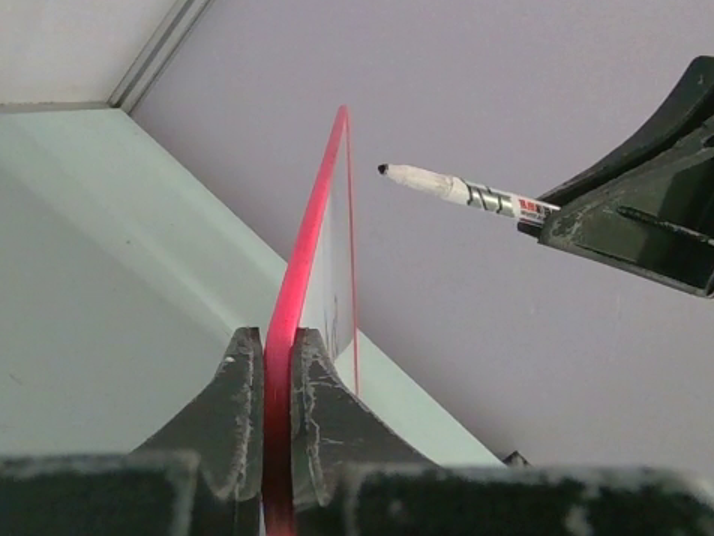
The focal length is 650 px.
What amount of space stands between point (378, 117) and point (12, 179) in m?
0.45

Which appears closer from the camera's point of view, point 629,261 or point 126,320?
point 629,261

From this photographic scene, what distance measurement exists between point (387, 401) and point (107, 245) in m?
0.37

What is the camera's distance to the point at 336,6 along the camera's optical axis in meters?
0.80

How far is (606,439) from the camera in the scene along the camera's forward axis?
0.89 meters

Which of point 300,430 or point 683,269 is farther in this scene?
point 683,269

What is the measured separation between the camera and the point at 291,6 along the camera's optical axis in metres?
0.80

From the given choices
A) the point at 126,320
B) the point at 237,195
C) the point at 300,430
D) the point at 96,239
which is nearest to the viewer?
the point at 300,430

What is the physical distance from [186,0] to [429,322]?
524 mm

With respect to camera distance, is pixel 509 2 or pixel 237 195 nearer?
pixel 509 2

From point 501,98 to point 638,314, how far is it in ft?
1.04

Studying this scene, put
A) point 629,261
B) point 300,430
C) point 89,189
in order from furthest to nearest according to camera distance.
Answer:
point 89,189 > point 629,261 > point 300,430

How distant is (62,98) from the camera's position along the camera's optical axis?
0.74 metres

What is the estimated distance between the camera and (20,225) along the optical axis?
49.8 cm

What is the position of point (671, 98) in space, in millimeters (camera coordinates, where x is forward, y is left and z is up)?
(320, -147, 80)

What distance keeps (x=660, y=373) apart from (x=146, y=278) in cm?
64.8

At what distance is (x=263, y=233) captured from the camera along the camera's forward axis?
88.5cm

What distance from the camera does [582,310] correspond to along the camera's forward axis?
33.39 inches

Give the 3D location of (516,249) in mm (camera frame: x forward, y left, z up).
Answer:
(841, -199, 23)

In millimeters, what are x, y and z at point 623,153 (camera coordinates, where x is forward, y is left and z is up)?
(306, -120, 52)

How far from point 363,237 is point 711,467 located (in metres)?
0.53

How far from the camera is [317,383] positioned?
0.10 meters

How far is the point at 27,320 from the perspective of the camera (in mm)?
429
